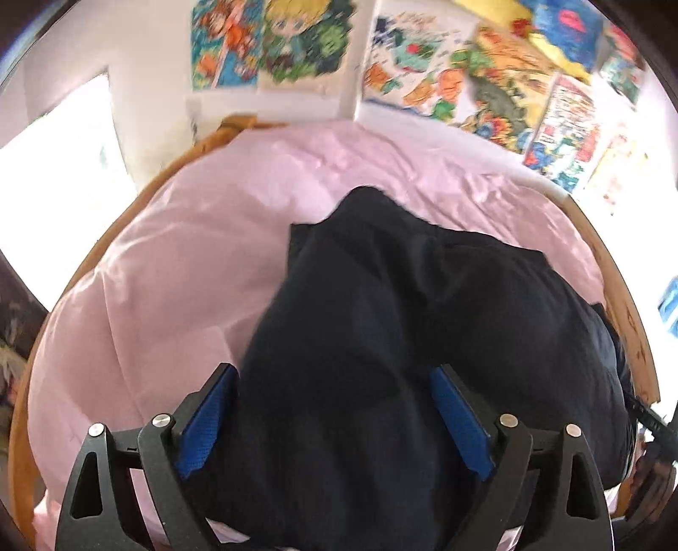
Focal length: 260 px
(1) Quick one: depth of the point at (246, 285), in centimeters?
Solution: 25.4 centimeters
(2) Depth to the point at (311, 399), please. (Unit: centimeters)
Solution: 10.5 centimeters
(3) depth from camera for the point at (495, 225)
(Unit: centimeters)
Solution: 49.8 centimeters
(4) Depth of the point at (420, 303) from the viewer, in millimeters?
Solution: 151 millimeters
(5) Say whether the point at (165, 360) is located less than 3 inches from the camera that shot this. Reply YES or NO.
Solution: NO
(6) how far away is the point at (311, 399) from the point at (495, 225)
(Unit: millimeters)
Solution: 576 millimeters
